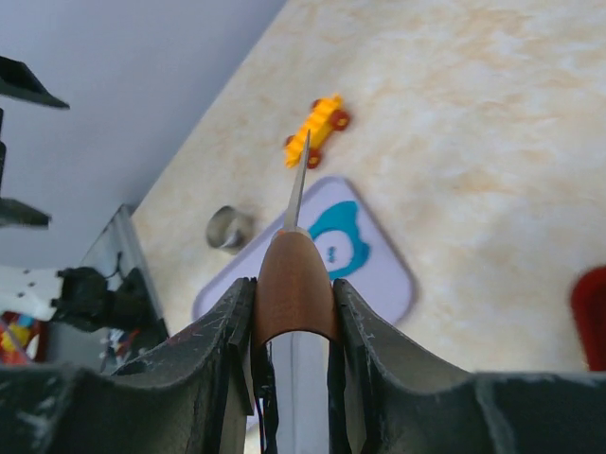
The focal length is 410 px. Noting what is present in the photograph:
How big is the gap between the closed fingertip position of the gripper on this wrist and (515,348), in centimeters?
27.9

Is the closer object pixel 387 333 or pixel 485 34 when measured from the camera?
pixel 387 333

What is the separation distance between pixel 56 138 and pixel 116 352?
0.419 m

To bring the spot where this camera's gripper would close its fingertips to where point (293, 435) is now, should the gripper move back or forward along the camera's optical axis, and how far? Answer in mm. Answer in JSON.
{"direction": "back", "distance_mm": 51}

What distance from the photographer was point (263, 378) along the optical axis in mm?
104

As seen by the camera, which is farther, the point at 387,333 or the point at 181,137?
the point at 181,137

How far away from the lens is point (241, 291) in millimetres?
124

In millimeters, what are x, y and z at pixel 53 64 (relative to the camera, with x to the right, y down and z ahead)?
(-432, -281, 708)

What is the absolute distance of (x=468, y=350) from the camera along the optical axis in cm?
36.6

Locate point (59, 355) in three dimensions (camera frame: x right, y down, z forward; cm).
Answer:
(-51.1, 26.9, 85.4)

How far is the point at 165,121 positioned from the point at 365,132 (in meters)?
0.499

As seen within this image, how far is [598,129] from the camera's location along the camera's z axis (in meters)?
0.360

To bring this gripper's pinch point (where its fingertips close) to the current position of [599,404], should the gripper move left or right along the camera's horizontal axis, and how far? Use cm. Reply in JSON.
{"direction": "right", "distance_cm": 2.6}

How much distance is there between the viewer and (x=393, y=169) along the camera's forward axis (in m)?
0.488

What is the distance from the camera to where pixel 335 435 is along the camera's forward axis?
9.8 cm

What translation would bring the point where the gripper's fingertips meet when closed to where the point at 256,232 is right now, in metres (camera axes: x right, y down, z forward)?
(-0.067, -0.014, 0.458)

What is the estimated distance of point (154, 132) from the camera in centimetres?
86.2

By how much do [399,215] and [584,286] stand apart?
19.4 cm

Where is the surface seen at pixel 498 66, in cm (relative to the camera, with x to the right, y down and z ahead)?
(21.5, -17.7, 44.6)

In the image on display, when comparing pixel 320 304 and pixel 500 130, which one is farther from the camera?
pixel 500 130

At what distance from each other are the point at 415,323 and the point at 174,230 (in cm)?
49.8

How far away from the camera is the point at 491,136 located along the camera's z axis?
1.388 feet

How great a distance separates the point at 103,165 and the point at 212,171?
10.92 inches

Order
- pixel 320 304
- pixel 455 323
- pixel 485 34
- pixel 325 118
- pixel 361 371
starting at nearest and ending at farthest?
pixel 361 371 < pixel 320 304 < pixel 455 323 < pixel 485 34 < pixel 325 118

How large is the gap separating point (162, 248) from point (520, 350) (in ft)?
2.006

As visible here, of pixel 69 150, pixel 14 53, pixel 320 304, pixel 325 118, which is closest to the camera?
pixel 320 304

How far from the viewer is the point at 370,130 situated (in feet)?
1.747
